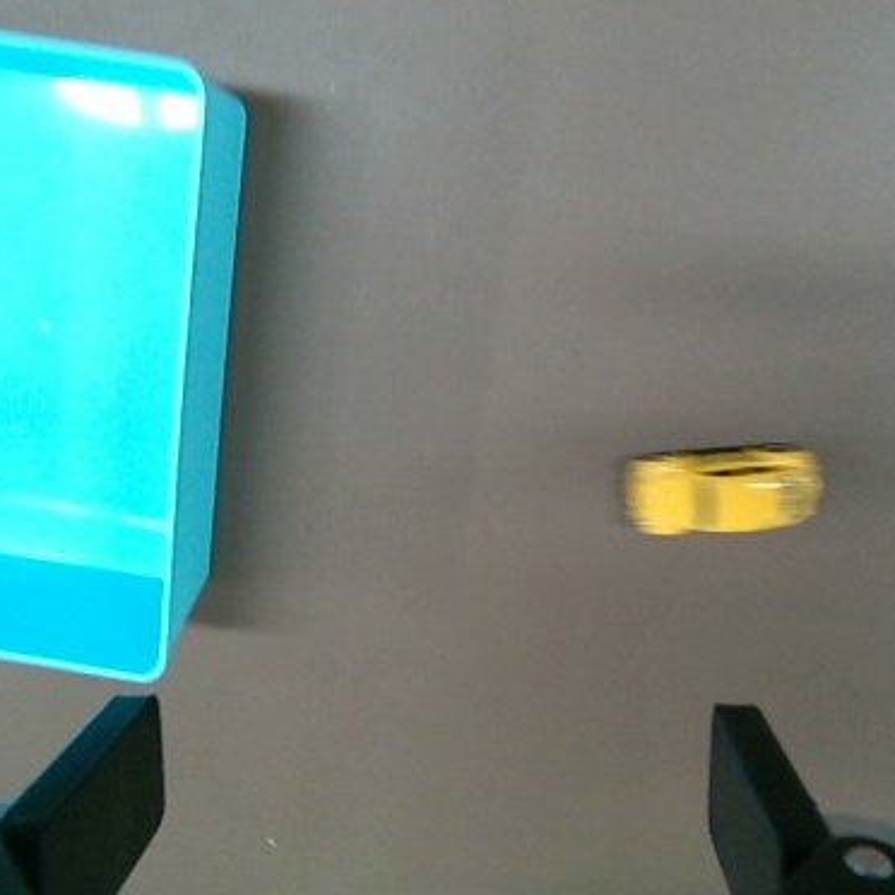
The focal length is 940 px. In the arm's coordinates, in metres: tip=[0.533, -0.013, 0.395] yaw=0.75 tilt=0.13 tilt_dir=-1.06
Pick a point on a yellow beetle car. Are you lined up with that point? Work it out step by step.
Yellow beetle car: at (725, 489)
Spot straight below the gripper: (498, 366)
Offset right in the picture: about 0.129 m
Offset up in the picture: about -0.068 m
Picture right, in the arm's axes = (cos(yaw), sin(yaw)) = (cos(0.75), sin(0.75)) = (0.732, 0.682)
Picture up, in the arm's axes = (-sin(yaw), cos(yaw)) = (-0.682, 0.732)
Move = offset right * picture right + offset up * picture up = 0.129 * (0.732, 0.682) + (-0.068) * (-0.682, 0.732) = (0.141, 0.038) m
Target = tip + move = (0.533, -0.013) + (0.141, 0.038) = (0.674, 0.025) m
Distance to move = sqrt(0.141^2 + 0.038^2) = 0.146 m
Lined up (within 0.02 m)? 0.146 >= 0.02, so no
